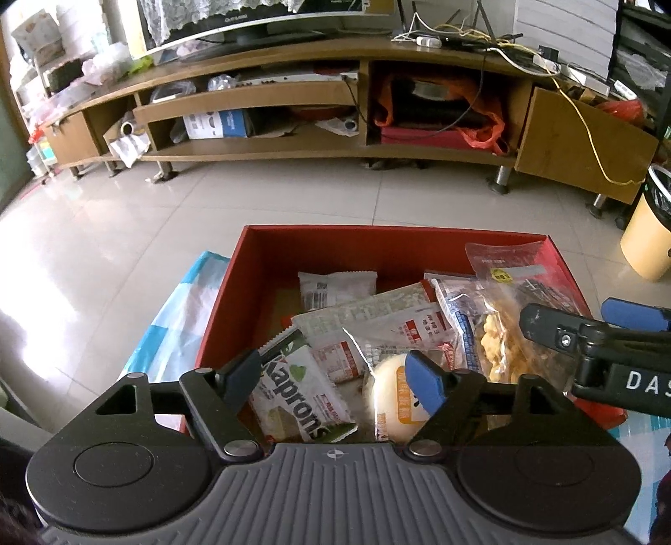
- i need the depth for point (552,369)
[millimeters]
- 146 mm, roughly.
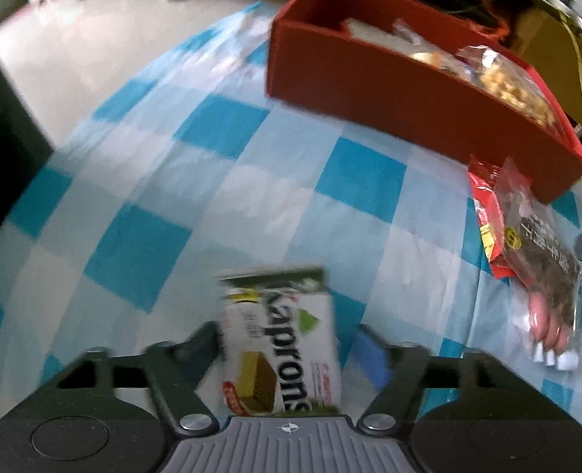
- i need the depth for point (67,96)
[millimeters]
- 610 mm, roughly.
